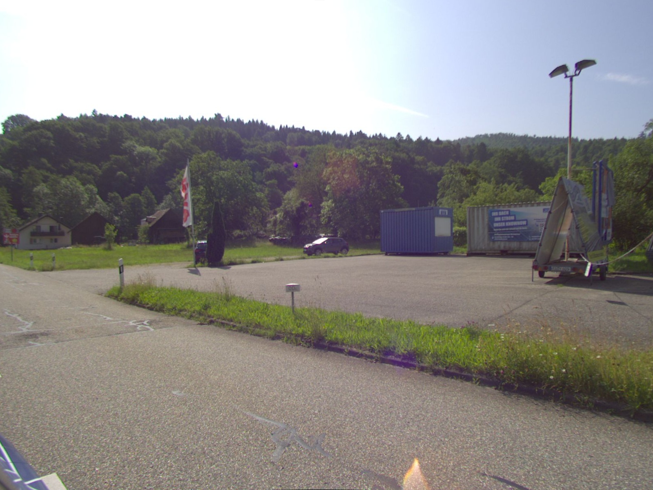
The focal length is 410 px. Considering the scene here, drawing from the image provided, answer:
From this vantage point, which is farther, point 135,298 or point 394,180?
point 394,180

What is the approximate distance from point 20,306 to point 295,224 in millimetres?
45782

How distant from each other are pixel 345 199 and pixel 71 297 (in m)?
38.8

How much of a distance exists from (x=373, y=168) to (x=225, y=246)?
30998 mm

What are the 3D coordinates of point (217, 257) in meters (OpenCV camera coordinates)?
(-6.11, 0.65, 22.85)

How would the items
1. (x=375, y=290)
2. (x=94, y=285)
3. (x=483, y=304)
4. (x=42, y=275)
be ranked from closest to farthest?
1. (x=483, y=304)
2. (x=375, y=290)
3. (x=94, y=285)
4. (x=42, y=275)

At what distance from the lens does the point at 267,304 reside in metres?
9.21

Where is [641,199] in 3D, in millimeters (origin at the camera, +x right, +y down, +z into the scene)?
(16257, -2270, 21172)

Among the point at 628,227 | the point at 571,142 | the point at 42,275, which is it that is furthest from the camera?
the point at 42,275

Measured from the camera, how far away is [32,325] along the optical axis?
840 cm

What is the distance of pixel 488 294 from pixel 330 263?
12508 mm

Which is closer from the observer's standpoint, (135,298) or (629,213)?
(135,298)

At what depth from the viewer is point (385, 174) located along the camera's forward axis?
50282 mm

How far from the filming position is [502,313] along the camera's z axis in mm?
7871

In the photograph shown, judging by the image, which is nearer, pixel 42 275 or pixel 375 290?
pixel 375 290

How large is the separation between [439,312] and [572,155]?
9.44 metres

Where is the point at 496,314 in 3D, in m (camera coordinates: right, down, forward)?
(3.25, 1.30, 7.85)

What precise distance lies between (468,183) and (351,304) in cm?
5899

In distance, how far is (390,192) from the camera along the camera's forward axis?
49.2 m

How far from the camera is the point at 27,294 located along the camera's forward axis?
565 inches

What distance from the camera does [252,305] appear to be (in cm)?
901

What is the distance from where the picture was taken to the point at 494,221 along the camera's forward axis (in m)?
22.2

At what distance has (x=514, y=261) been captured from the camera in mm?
19482
